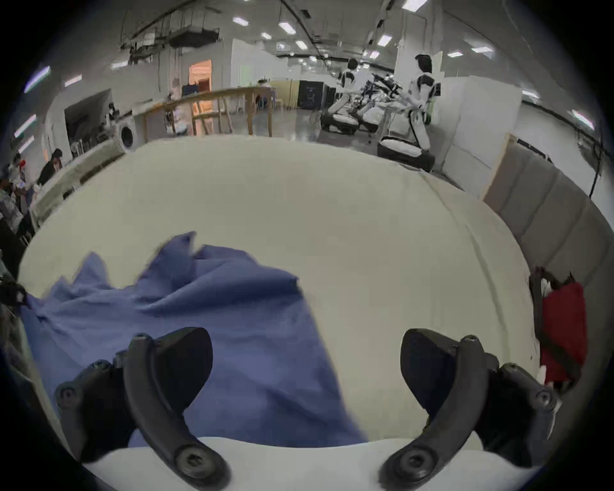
**Question:** If you stretched a string from the surface at (x=329, y=181) straight to the surface at (x=302, y=231), how long would it be? Answer in mm. Reply in plain English.
**Answer:** Measured in 3D, the distance from the surface at (x=329, y=181) to the surface at (x=302, y=231) is 197 millimetres.

**Question:** Which one's further back, the surface at (x=214, y=264) or the surface at (x=286, y=229)? Reply in plain English.
**Answer:** Seen from the camera, of the surface at (x=214, y=264) and the surface at (x=286, y=229) the further one is the surface at (x=286, y=229).

**Question:** The surface at (x=214, y=264) and the surface at (x=323, y=225): distance? Answer in mm. Reply in plain English.
**Answer:** The surface at (x=214, y=264) and the surface at (x=323, y=225) are 168 millimetres apart.

**Question:** Along the viewing direction, how far away is the surface at (x=248, y=228)? Answer in mm. Reply in plain English.
**Answer:** The distance between the lens and the surface at (x=248, y=228) is 258 millimetres.

**Question:** Depth comparison between the surface at (x=323, y=225) and the surface at (x=329, y=181): which is farther? Reply in plain English.
**Answer:** In terms of distance to the camera, between the surface at (x=323, y=225) and the surface at (x=329, y=181) the larger belongs to the surface at (x=329, y=181).

**Question:** Give the depth of the surface at (x=336, y=298) relative to the camera. Answer in mm. Reply in plain English.
**Answer:** The distance between the lens and the surface at (x=336, y=298) is 193 millimetres.

**Question:** From the camera, how far is the surface at (x=302, y=231)? Answer in mm. Reply in plain English.
**Answer:** From the viewpoint of this photo, the surface at (x=302, y=231) is 265 millimetres away.

**Question:** How far are the surface at (x=248, y=228) and the surface at (x=286, y=229) from each other? Answer in mm. Reply in plain English.
**Answer:** The distance from the surface at (x=248, y=228) to the surface at (x=286, y=229) is 56 millimetres.

